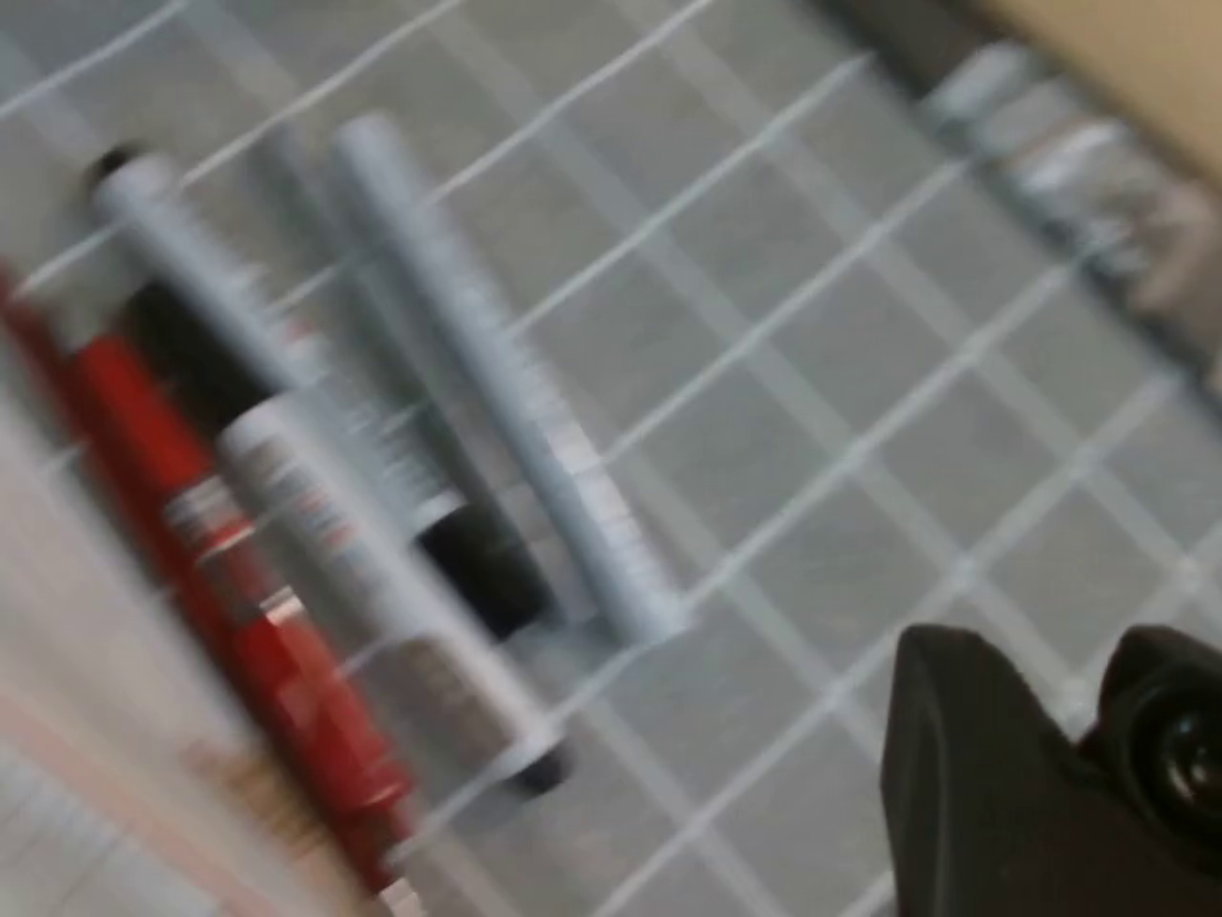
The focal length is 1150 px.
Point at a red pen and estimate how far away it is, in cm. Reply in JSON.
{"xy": [180, 507], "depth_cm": 26.0}
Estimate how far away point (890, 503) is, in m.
0.296
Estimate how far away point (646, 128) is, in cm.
30.8
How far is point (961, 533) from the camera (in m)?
0.298
